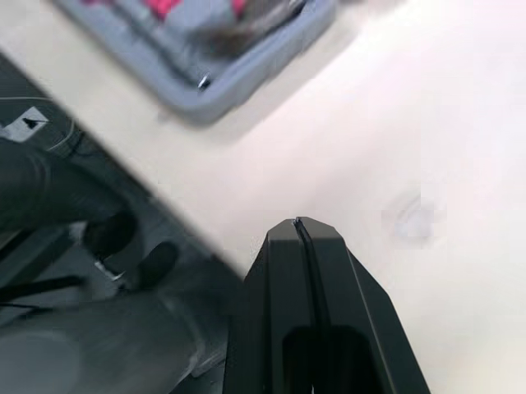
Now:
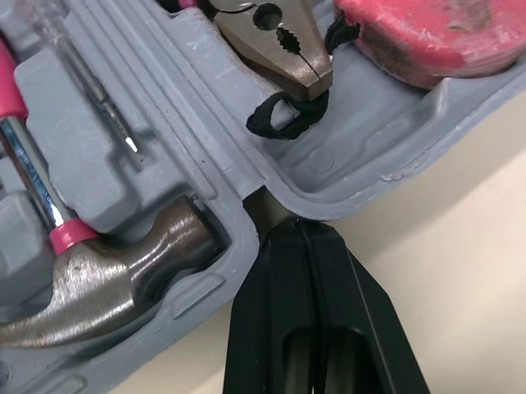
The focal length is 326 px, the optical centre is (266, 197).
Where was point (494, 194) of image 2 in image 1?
out of view
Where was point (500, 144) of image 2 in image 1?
out of view
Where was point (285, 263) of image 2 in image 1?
on the gripper
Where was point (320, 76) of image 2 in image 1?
out of view
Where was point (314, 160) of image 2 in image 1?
out of view
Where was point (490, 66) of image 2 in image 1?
out of view
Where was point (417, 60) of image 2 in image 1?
out of view
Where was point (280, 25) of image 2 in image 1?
out of view
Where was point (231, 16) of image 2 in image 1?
out of view
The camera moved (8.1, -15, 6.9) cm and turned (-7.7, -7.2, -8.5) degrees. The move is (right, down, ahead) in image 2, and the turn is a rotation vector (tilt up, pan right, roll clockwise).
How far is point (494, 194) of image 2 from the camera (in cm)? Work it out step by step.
Match in image 1: out of view, so can't triangulate
Estimated depth ≈ 10.5 cm
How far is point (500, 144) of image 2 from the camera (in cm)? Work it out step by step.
Match in image 1: out of view, so can't triangulate
Estimated depth ≈ 10.7 cm
